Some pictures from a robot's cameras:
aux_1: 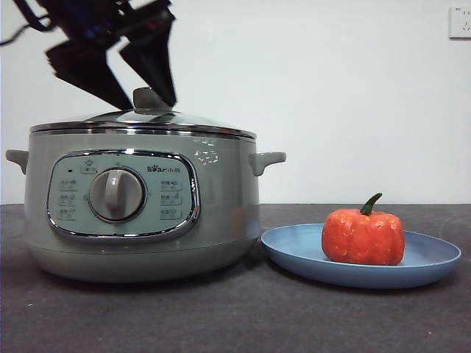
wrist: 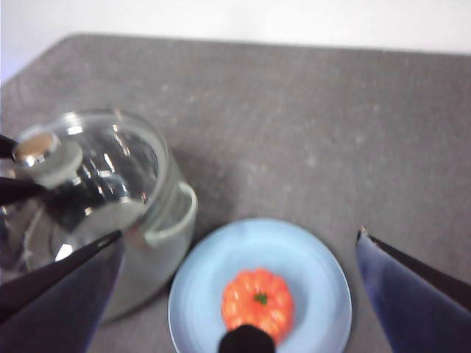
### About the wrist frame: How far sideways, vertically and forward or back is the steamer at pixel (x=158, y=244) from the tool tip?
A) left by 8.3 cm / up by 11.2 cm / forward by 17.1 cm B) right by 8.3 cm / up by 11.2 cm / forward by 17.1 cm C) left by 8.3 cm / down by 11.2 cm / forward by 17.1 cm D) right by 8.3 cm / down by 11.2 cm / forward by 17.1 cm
C

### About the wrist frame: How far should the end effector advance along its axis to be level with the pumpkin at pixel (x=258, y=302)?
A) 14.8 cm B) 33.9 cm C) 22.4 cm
A

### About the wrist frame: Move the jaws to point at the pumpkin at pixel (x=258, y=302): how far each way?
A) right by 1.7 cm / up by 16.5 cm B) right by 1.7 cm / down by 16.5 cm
B

